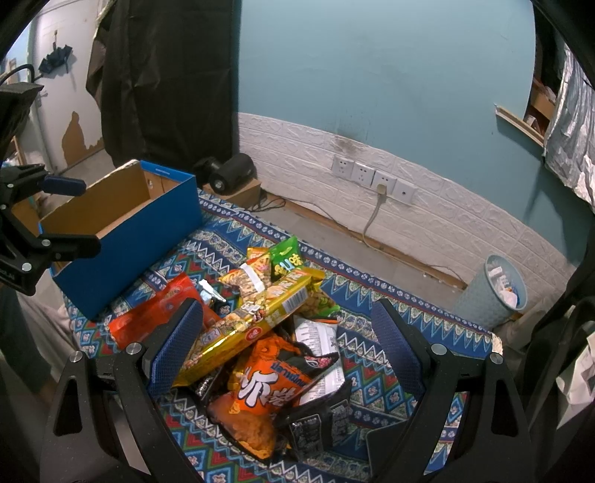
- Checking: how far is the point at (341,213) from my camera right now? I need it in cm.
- 95.5 centimeters
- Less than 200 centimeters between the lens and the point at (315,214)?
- yes
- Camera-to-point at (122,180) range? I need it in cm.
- 42.3 centimeters
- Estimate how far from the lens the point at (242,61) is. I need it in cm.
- 75.0 centimeters
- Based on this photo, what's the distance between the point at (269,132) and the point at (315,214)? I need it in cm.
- 42.2 centimeters
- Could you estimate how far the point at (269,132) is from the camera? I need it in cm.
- 91.2 centimeters
